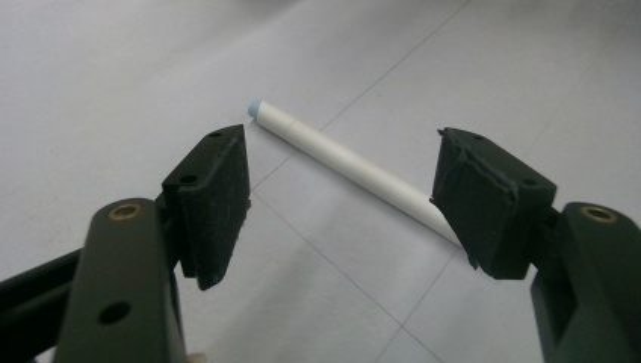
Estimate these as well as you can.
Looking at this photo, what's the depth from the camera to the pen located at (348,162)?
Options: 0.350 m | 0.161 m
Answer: 0.161 m
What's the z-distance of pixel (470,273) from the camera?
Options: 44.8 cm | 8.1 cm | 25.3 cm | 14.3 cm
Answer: 14.3 cm
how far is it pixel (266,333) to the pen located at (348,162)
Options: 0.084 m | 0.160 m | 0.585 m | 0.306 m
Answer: 0.084 m
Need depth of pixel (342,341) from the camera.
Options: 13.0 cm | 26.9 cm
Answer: 13.0 cm
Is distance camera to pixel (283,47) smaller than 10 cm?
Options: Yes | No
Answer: No
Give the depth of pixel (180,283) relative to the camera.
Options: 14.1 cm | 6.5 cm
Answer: 14.1 cm
